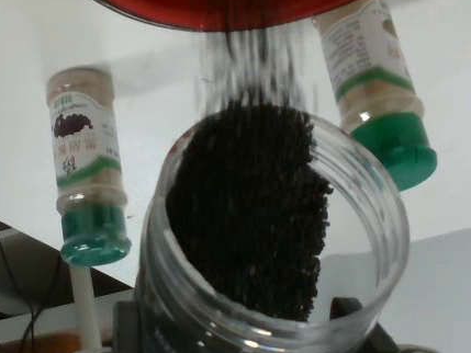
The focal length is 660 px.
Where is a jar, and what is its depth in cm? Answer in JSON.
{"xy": [91, 201], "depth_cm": 33.8}
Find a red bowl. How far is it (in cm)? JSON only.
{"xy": [189, 9], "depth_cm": 24.2}
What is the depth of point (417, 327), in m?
0.860
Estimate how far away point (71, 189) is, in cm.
34.2
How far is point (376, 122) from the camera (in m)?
0.298
